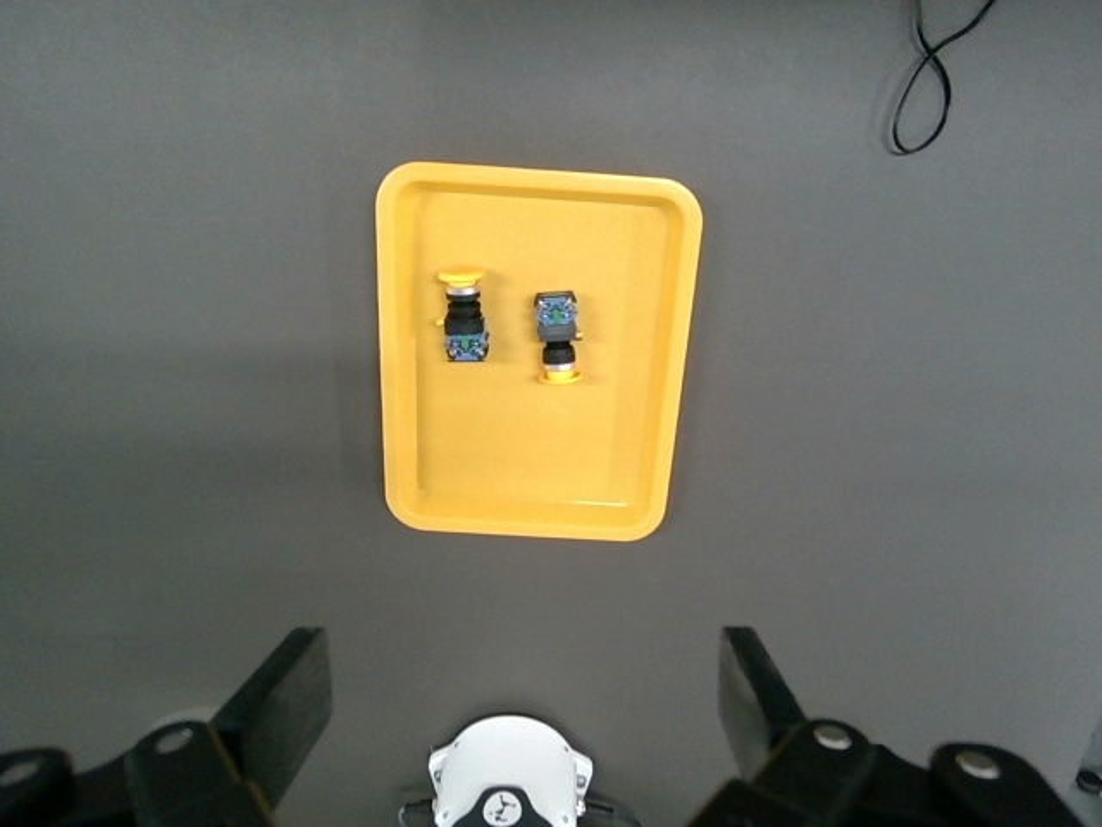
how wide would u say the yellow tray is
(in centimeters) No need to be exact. 27 centimeters.
